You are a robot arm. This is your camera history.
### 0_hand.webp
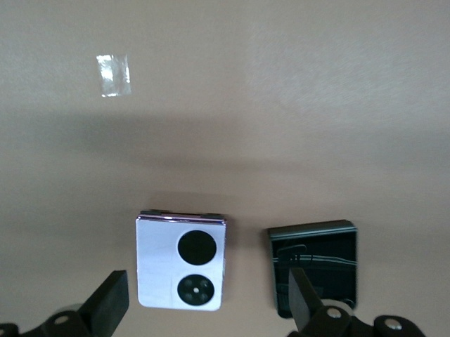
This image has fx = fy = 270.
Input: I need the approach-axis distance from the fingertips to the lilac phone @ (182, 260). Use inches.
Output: 2.5
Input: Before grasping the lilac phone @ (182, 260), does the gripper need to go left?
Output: yep
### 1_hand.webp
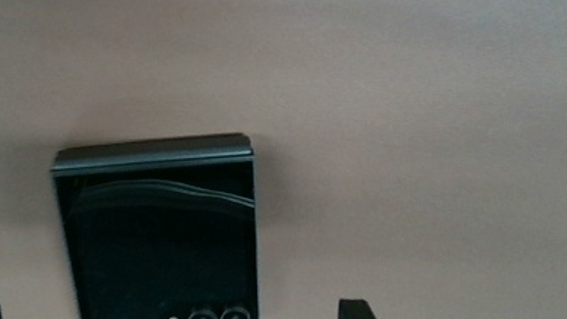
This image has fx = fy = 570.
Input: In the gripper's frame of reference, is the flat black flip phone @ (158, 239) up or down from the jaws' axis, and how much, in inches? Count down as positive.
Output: -0.2
